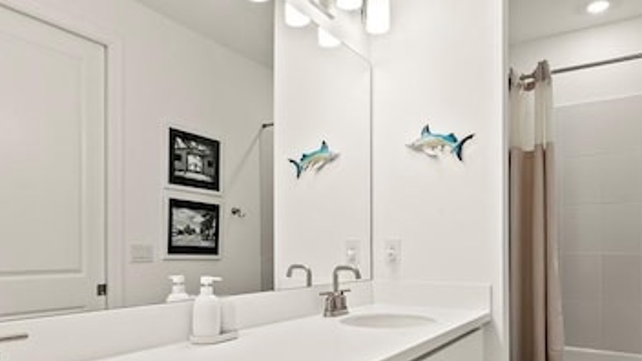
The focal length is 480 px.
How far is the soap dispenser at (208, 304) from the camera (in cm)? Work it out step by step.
Edge pixels: (205, 275), (205, 339)
Physical size ≈ 16.4 cm
Size in pixels = 339 - 275 = 64 px
Distance = focal length * physical size / size in pixels = 480 * 16.4 / 64 = 123.0 cm
